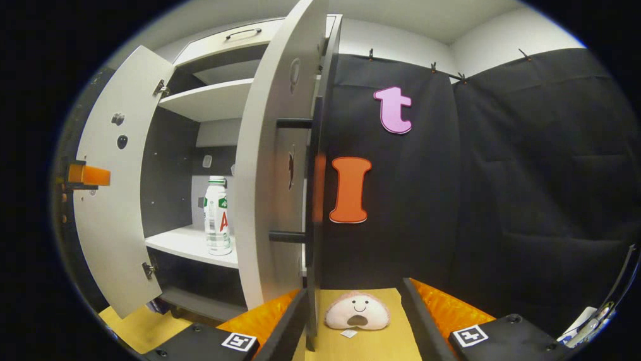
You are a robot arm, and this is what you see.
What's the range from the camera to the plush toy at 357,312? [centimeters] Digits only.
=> 49.7
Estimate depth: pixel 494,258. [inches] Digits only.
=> 23.3
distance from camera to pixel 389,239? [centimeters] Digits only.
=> 84.9
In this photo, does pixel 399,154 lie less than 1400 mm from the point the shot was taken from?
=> yes
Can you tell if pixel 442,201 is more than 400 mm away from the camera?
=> yes
